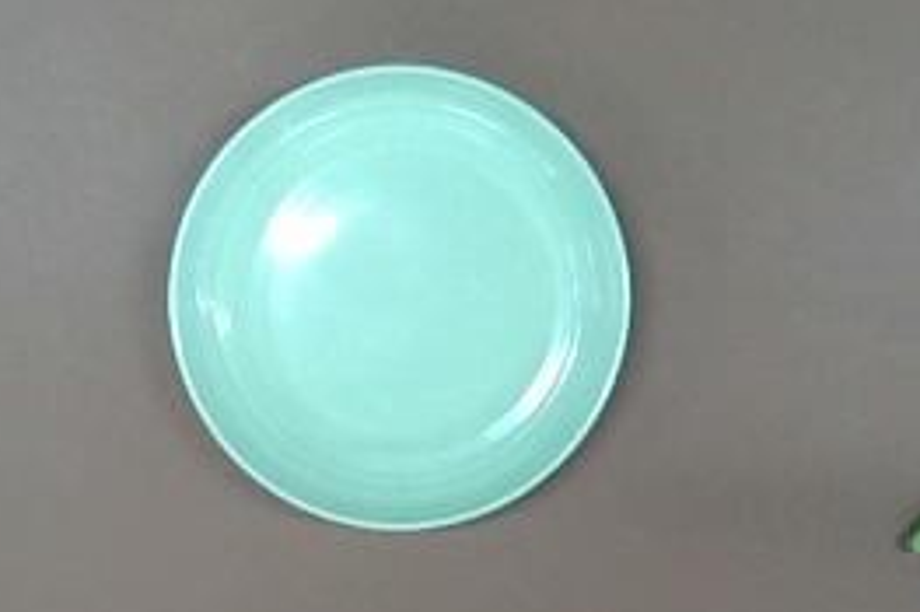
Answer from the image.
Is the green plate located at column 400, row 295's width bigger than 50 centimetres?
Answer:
no
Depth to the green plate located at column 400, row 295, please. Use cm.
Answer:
about 60.9 centimetres
